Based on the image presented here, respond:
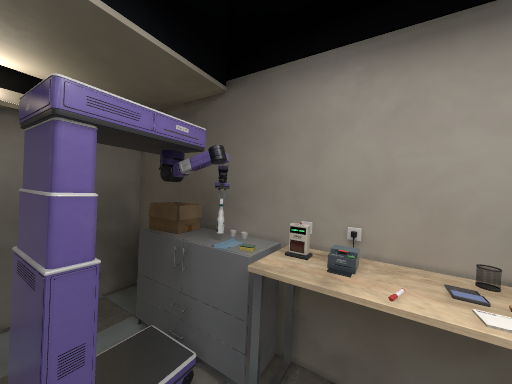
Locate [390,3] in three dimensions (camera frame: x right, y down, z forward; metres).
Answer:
(0.826, -1.157, 1.283)

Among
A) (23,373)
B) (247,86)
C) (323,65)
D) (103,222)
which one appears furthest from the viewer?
(103,222)

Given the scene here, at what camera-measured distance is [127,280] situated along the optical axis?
103.75 inches

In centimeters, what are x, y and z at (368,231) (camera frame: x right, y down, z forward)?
(71.8, 25.2, 133.3)

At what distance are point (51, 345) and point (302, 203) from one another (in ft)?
4.719

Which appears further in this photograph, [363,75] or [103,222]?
[103,222]

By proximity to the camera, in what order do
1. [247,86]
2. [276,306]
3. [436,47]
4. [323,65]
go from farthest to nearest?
[247,86]
[276,306]
[323,65]
[436,47]

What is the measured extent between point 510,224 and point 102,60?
2.702 m

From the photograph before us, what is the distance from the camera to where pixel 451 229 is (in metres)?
1.126

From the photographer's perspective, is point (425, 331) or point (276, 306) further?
point (276, 306)

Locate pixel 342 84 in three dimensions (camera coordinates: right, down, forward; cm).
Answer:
(59.2, -73.6, 143.0)

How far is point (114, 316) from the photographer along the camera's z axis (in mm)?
2018

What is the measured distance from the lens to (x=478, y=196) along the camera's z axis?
107.4 centimetres

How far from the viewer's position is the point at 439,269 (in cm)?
114.9

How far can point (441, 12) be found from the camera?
115.6 cm

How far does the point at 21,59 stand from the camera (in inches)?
63.11

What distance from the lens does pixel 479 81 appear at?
107.9cm

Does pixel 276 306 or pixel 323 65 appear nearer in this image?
pixel 323 65

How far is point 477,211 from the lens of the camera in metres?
1.075

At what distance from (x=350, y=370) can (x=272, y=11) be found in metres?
2.722

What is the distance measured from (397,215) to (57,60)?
2.647 metres

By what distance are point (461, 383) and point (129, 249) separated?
3101mm

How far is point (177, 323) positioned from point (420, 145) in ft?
6.713
